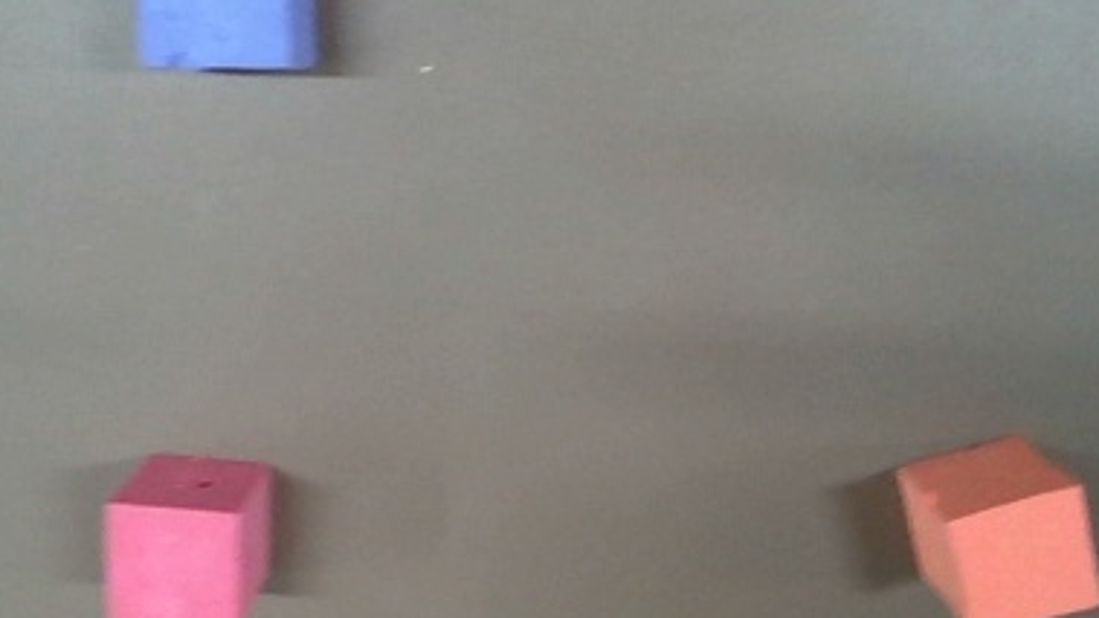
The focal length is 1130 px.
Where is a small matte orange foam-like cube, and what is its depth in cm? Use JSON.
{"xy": [1001, 538], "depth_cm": 48.5}
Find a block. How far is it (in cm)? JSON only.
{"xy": [189, 520], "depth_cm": 49.7}
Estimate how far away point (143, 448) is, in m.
0.55
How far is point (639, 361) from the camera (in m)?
0.54
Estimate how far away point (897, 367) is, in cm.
53.4
